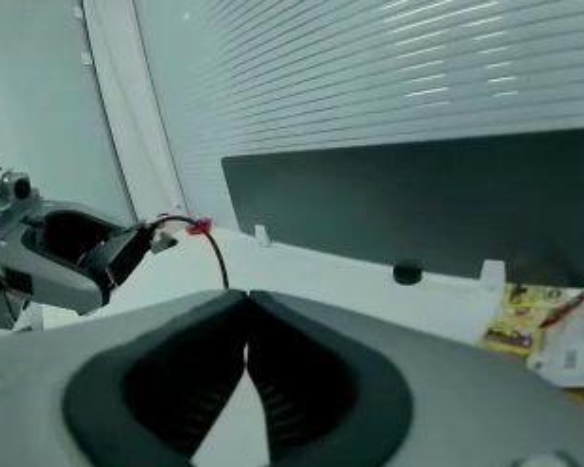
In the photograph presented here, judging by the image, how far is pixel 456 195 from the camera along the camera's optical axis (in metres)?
0.427

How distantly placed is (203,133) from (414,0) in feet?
2.251

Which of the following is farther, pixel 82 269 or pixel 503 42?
pixel 503 42

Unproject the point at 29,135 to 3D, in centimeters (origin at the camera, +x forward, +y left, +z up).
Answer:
(120.7, 156.3, 48.7)

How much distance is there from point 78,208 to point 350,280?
49.0cm

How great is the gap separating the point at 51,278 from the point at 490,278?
0.560 metres

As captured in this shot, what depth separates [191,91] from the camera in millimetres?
769

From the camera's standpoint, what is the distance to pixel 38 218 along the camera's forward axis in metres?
0.195

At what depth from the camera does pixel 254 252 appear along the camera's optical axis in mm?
781

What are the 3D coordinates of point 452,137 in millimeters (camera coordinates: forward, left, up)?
(414, -259, 138)

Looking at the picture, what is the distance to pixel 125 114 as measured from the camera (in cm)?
157.1

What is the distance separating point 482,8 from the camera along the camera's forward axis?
29.1cm

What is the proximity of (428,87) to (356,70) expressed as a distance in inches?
5.14

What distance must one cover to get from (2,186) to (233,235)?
740mm

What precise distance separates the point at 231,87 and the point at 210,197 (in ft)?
1.327

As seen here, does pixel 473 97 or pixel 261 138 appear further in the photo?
pixel 261 138

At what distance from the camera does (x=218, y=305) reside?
0.330ft

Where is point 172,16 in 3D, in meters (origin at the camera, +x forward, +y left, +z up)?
(0.668, 0.367, 0.669)

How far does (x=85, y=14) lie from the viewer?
1211 mm

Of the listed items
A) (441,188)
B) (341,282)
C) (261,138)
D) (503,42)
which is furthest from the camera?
(261,138)

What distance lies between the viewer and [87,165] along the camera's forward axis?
1.511 metres

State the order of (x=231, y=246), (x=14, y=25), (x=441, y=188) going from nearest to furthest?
(x=441, y=188), (x=231, y=246), (x=14, y=25)

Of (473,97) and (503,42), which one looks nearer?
(503,42)
